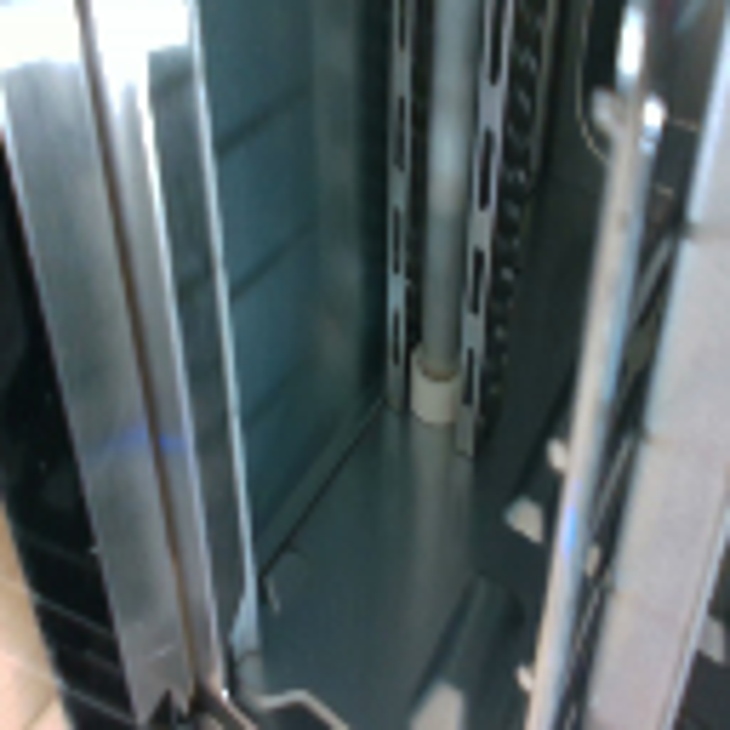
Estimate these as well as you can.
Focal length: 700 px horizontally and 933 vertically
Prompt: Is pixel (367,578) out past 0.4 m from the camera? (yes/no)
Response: no

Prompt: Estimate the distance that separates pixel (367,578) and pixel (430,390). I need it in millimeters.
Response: distance from pixel (367,578) to pixel (430,390) is roughly 48 mm

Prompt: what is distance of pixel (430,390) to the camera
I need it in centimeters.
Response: Pixel (430,390) is at a depth of 20.8 cm.

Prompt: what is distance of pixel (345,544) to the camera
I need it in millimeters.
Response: The camera sees pixel (345,544) at a depth of 188 mm.

